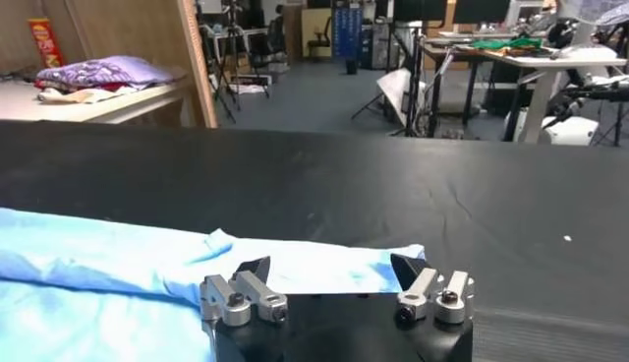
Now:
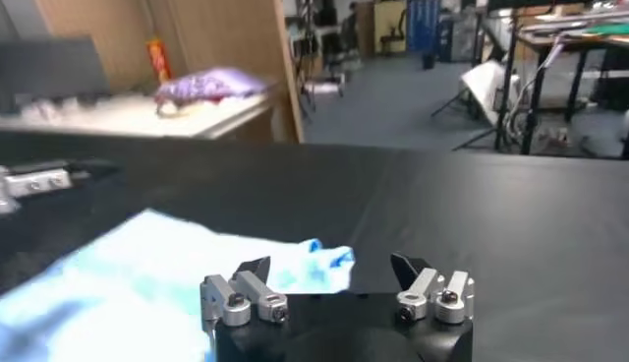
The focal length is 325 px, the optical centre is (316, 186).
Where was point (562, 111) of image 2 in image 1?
[461, 116]
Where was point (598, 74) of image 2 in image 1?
[487, 85]
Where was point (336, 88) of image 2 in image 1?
[262, 88]
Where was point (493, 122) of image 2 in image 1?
[404, 123]
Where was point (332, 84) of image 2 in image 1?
[259, 85]
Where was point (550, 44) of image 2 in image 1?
[444, 55]
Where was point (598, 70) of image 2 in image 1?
[487, 82]
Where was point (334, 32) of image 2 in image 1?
[261, 34]
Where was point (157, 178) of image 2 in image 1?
[20, 160]
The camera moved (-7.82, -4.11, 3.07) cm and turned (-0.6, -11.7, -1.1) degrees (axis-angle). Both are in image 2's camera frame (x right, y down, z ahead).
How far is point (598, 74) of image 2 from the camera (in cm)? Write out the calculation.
In image 1: (487, 85)
Lens distortion: small
Corrected for the turn = (487, 85) rotated by (0.6, 11.7, 1.1) degrees = (587, 71)
Parallax in x = 587 - 598 = -11 px
Pixels from centre = 587 - 316 = 271 px
Depth = (focal length * move right - pixels from centre * move ahead) / parallax = (325 * (-7.82) - 271 * 3.07) / (-11) = (-2541.5 - 831.97) / (-11) = -3373.47 / (-11) = 306.7 cm
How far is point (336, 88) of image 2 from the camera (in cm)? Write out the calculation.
In image 1: (262, 88)
Lens distortion: small
Corrected for the turn = (262, 88) rotated by (0.6, 11.7, 1.1) degrees = (331, 85)
Parallax in x = 331 - 336 = -5 px, too small to triangulate
Depth by eye: about 467.8 cm
